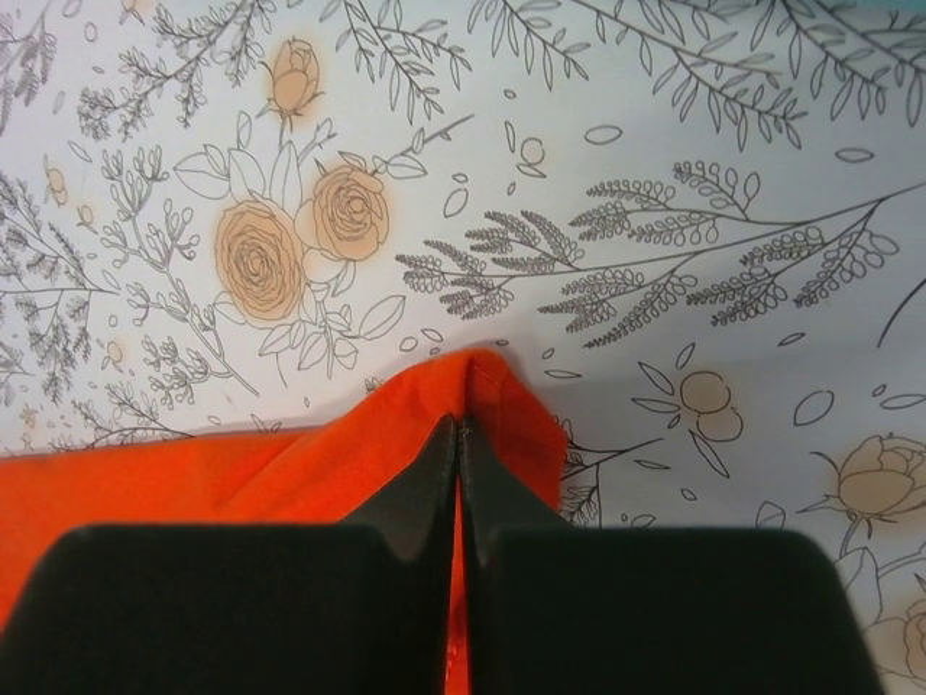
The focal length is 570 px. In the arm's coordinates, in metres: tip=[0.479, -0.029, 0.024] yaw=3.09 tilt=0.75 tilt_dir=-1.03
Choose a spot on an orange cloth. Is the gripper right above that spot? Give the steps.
Orange cloth: at (313, 477)
Going straight down, the gripper lands at: (474, 414)
Error right in the image ≈ -0.055 m
Error up in the image ≈ -0.029 m
Image right, in the arm's axes = (cos(yaw), sin(yaw)) = (cos(3.09), sin(3.09)) = (-0.999, 0.052)
Image up, in the arm's axes = (-sin(yaw), cos(yaw)) = (-0.052, -0.999)
Move = error right × image right + error up × image up = -0.055 × (-0.999, 0.052) + (-0.029) × (-0.052, -0.999) = (0.056, 0.026) m
Target = tip + move = (0.479, -0.029) + (0.056, 0.026) = (0.535, -0.003) m
Length of the move = √(0.056² + 0.026²) = 0.062 m
Lined up (within 0.02 m)? 0.062 ≥ 0.02, so no
